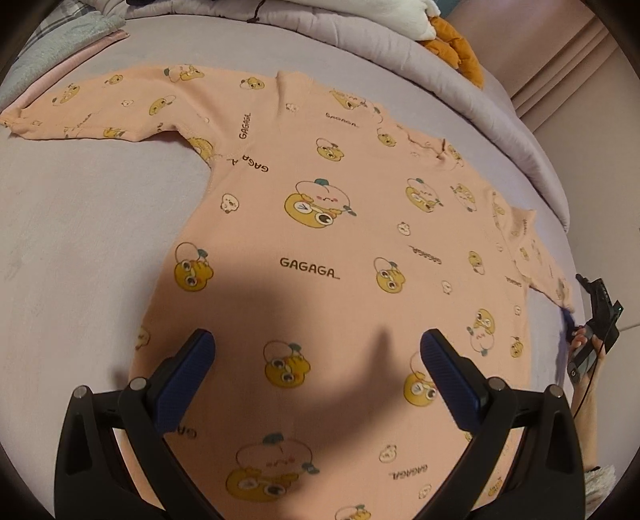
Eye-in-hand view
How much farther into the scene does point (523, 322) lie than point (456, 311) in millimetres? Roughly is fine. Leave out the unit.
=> 32
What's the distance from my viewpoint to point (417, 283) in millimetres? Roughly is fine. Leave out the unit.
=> 151
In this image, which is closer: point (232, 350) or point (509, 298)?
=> point (232, 350)
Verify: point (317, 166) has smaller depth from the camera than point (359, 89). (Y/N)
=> Y
